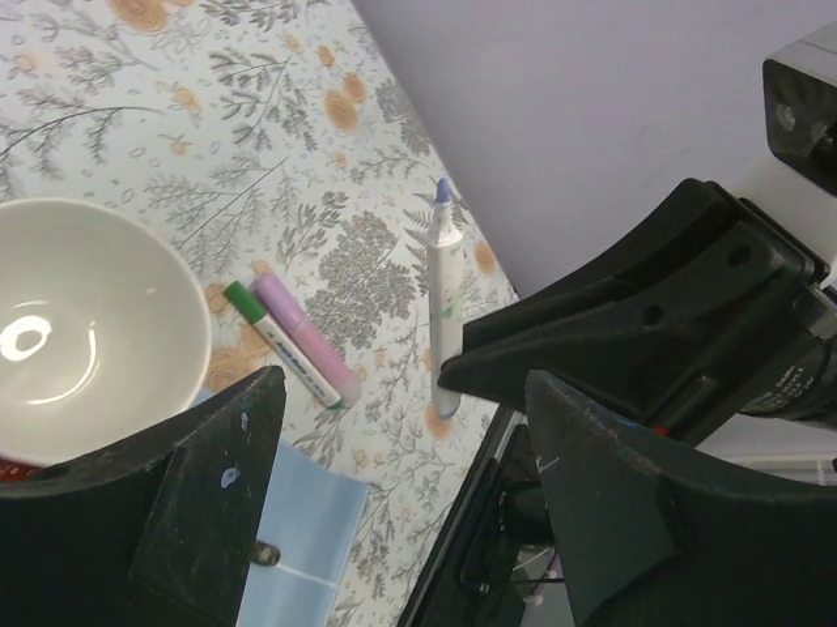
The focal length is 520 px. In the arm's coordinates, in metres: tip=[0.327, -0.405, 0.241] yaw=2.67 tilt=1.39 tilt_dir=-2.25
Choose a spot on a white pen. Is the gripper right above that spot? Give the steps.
White pen: at (446, 255)
Spot straight below the gripper: (119, 454)
Error right in the picture ≈ 0.007 m
Error up in the picture ≈ 0.041 m
Picture right, in the arm's axes = (cos(yaw), sin(yaw)) = (cos(2.67), sin(2.67)) = (-0.891, 0.454)
Picture up, in the arm's axes = (-sin(yaw), cos(yaw)) = (-0.454, -0.891)
Move = error right × picture right + error up × picture up = 0.007 × (-0.891, 0.454) + 0.041 × (-0.454, -0.891) = (-0.025, -0.033) m
Goal = tip + move = (0.327, -0.405) + (-0.025, -0.033) = (0.302, -0.438) m
Distance to move = √((-0.025)² + (-0.033)²) = 0.041 m
Lined up (within 0.02 m)? 0.041 ≥ 0.02, so no
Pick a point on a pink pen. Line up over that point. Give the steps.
Pink pen: at (268, 288)
Spot straight below the gripper: (119, 454)
Error right in the picture ≈ 0.063 m
Error up in the picture ≈ 0.118 m
Picture right, in the arm's axes = (cos(yaw), sin(yaw)) = (cos(2.67), sin(2.67)) = (-0.891, 0.454)
Picture up, in the arm's axes = (-sin(yaw), cos(yaw)) = (-0.454, -0.891)
Move = error right × picture right + error up × picture up = 0.063 × (-0.891, 0.454) + 0.118 × (-0.454, -0.891) = (-0.110, -0.077) m
Goal = tip + move = (0.327, -0.405) + (-0.110, -0.077) = (0.217, -0.482) m
Distance to move = √((-0.110)² + (-0.077)²) = 0.134 m
Lined up before moving (within 0.02 m)? 0.134 ≥ 0.02, so no
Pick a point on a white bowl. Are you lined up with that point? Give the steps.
White bowl: at (106, 338)
Spot straight below the gripper: (119, 454)
Error right in the picture ≈ -0.027 m
Error up in the picture ≈ 0.055 m
Picture right, in the arm's axes = (cos(yaw), sin(yaw)) = (cos(2.67), sin(2.67)) = (-0.891, 0.454)
Picture up, in the arm's axes = (-sin(yaw), cos(yaw)) = (-0.454, -0.891)
Move = error right × picture right + error up × picture up = -0.027 × (-0.891, 0.454) + 0.055 × (-0.454, -0.891) = (-0.001, -0.061) m
Goal = tip + move = (0.327, -0.405) + (-0.001, -0.061) = (0.326, -0.466) m
Distance to move = √((-0.001)² + (-0.061)²) = 0.061 m
Lined up (within 0.02 m)? 0.061 ≥ 0.02, so no
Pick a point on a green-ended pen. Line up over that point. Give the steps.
Green-ended pen: at (237, 293)
Spot straight below the gripper: (119, 454)
Error right in the picture ≈ 0.047 m
Error up in the picture ≈ 0.112 m
Picture right, in the arm's axes = (cos(yaw), sin(yaw)) = (cos(2.67), sin(2.67)) = (-0.891, 0.454)
Picture up, in the arm's axes = (-sin(yaw), cos(yaw)) = (-0.454, -0.891)
Move = error right × picture right + error up × picture up = 0.047 × (-0.891, 0.454) + 0.112 × (-0.454, -0.891) = (-0.093, -0.078) m
Goal = tip + move = (0.327, -0.405) + (-0.093, -0.078) = (0.234, -0.483) m
Distance to move = √((-0.093)² + (-0.078)²) = 0.121 m
Lined up before moving (within 0.02 m)? 0.121 ≥ 0.02, so no
